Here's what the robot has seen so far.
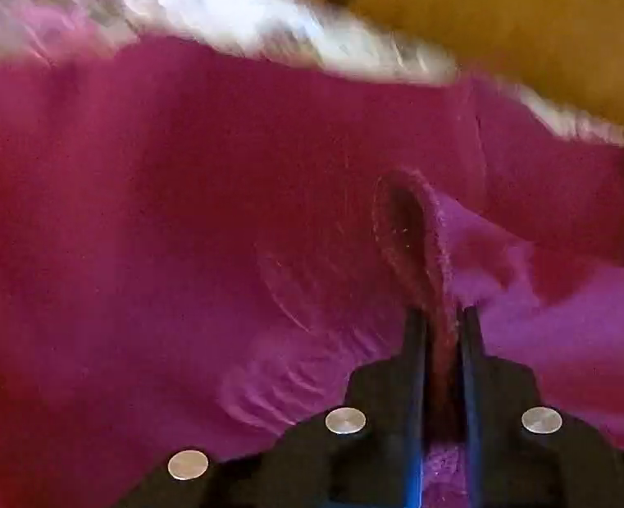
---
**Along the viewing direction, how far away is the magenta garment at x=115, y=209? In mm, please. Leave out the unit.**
179

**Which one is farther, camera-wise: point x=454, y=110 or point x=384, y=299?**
point x=454, y=110

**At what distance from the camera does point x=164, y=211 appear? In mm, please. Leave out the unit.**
184

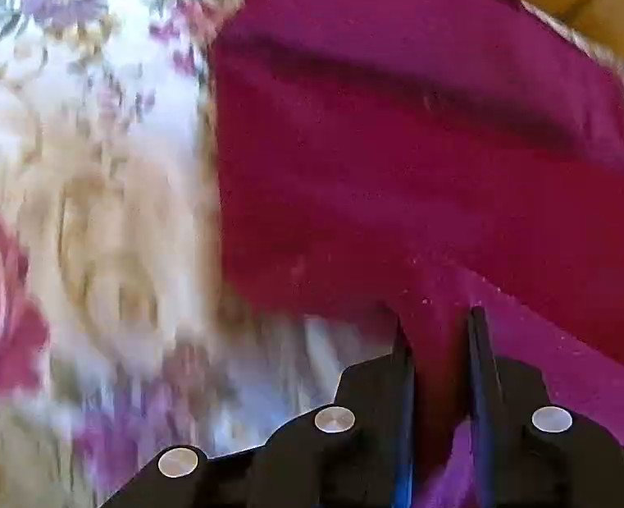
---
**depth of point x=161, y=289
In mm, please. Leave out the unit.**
193

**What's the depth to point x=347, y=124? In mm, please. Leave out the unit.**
260

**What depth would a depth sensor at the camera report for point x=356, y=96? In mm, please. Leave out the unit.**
273

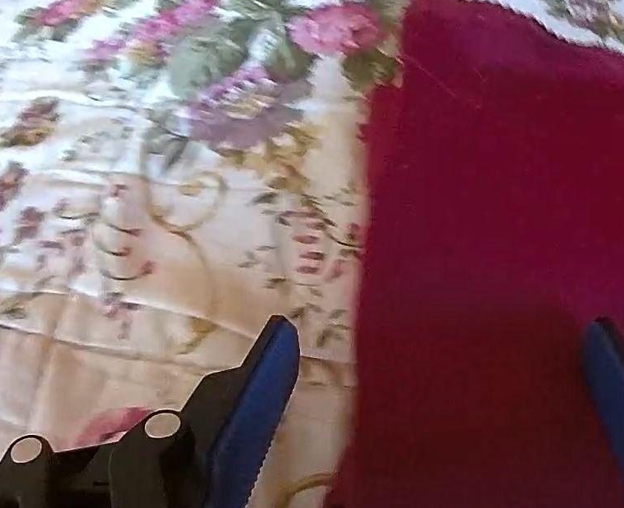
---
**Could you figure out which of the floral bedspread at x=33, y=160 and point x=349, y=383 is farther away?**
floral bedspread at x=33, y=160

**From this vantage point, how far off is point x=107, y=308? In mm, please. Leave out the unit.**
172

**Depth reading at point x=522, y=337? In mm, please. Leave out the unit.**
126

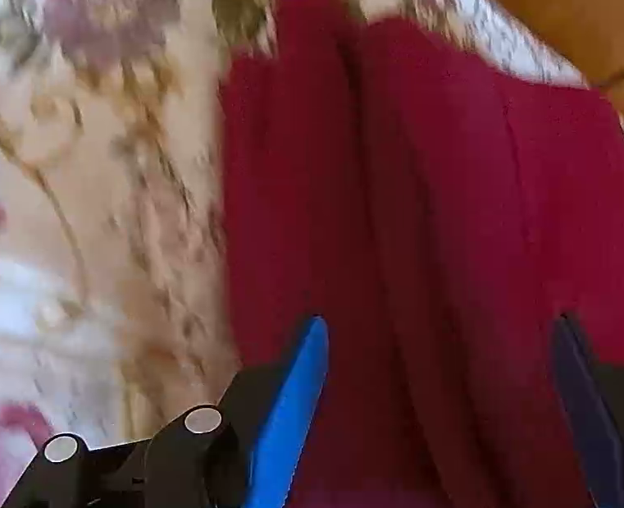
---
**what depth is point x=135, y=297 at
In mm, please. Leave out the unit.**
157

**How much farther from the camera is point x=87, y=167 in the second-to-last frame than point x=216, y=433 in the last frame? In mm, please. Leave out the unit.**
134

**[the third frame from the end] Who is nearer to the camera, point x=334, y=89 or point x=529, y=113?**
point x=334, y=89

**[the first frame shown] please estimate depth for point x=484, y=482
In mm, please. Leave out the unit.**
68

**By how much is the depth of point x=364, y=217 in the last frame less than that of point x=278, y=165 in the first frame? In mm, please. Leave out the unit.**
35

